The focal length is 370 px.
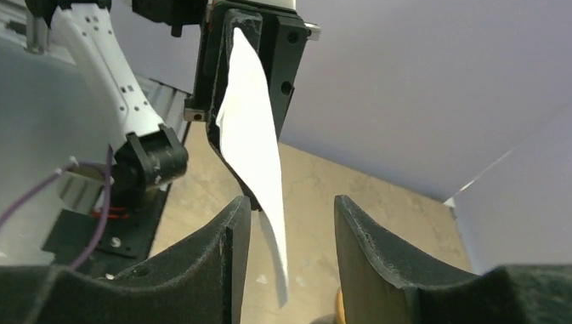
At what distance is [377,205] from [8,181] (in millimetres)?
691

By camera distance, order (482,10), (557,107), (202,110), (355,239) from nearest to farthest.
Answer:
(355,239)
(202,110)
(482,10)
(557,107)

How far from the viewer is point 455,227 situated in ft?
3.085

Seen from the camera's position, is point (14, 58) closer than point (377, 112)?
Yes

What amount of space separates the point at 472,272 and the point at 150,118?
0.786 m

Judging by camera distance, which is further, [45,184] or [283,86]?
[45,184]

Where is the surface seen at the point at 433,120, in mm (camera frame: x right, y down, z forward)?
(334, -95, 830)

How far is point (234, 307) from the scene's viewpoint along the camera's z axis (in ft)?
0.359

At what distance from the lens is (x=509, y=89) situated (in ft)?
2.503

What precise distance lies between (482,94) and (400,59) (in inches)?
8.15

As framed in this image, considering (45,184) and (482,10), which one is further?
(482,10)

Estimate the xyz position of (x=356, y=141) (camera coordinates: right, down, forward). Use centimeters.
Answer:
(16.9, -4.9, 88.1)

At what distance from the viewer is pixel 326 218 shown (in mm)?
755

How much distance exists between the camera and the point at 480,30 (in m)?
0.675

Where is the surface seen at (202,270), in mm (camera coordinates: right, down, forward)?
(-17, 22, 76)

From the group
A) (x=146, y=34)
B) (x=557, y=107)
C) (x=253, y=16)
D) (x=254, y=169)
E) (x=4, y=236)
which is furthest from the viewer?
(x=557, y=107)

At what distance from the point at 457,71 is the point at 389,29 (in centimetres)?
17.6

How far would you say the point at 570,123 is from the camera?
771 millimetres

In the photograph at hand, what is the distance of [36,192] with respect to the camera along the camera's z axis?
52.5cm

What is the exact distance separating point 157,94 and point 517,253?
84.3 centimetres

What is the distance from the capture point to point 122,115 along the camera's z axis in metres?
0.478

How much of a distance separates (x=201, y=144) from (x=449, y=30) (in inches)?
20.48

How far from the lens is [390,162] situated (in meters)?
0.927
